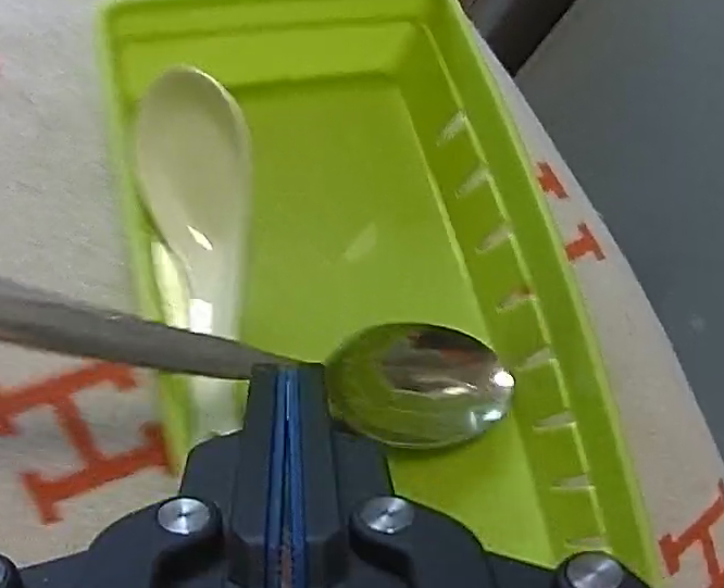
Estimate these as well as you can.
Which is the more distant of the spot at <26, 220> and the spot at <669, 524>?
The spot at <669, 524>
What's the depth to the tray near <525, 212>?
0.198 m
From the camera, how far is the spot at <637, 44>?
0.557 m
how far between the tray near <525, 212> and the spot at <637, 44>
0.464 m
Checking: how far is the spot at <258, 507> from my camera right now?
0.083 m
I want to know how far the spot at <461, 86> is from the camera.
0.212 m
